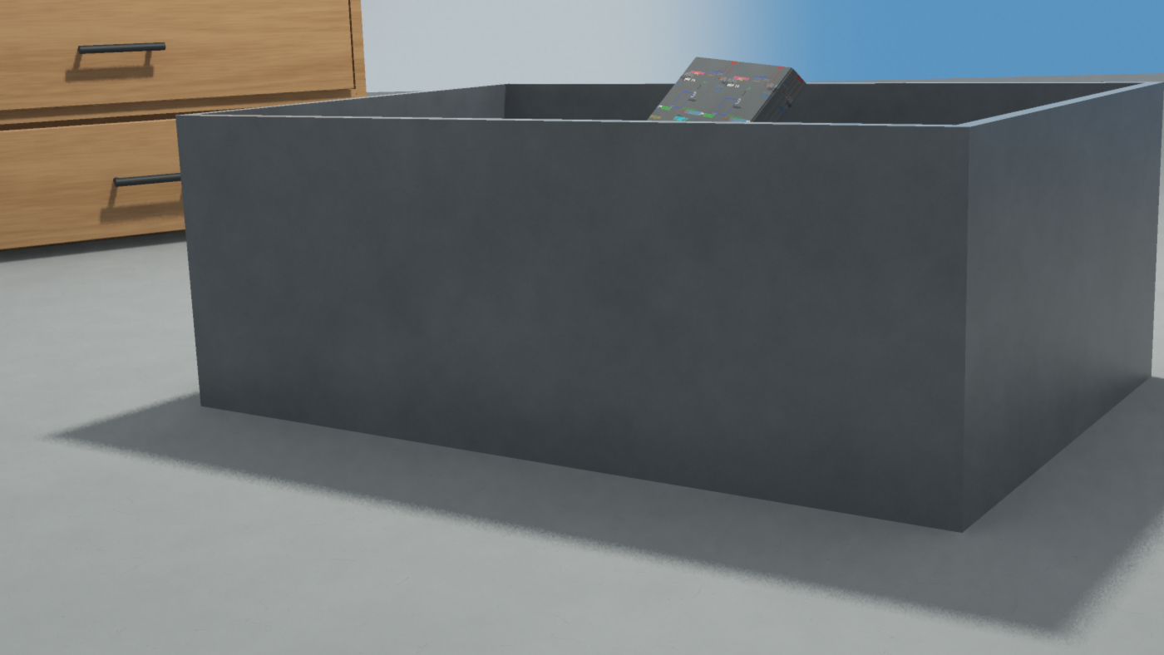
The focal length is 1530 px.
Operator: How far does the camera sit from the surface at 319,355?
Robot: 1.083 metres.
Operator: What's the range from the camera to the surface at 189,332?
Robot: 1.444 metres.
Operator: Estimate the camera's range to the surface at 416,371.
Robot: 1.034 metres.
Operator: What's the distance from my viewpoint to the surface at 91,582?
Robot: 0.804 metres.
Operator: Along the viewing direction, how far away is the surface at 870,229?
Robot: 0.829 metres.
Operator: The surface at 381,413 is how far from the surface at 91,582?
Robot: 0.292 metres.
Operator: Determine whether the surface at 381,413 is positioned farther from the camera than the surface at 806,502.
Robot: Yep.
